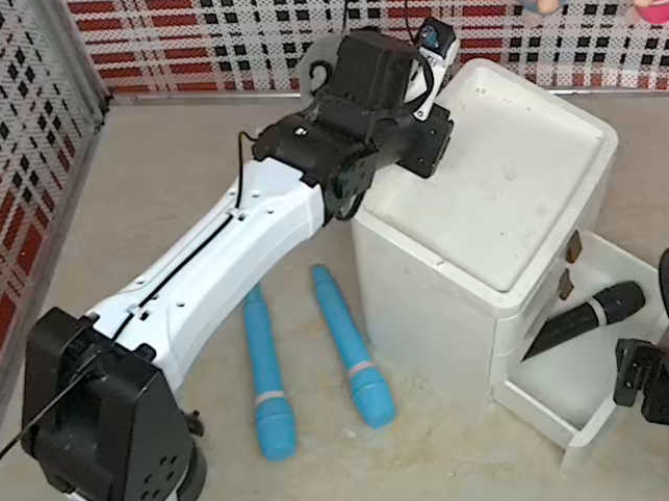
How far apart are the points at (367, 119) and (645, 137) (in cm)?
36.9
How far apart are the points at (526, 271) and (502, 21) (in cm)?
56.4
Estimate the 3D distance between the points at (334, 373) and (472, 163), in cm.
32.0
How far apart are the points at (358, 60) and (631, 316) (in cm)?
52.4
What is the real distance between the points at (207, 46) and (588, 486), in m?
0.848
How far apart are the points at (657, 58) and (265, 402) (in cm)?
81.1
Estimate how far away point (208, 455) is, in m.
0.875
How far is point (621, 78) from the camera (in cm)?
127.4
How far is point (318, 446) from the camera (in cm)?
87.9
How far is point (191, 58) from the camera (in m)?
1.235
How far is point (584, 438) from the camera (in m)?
0.808
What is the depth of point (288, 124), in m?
0.609
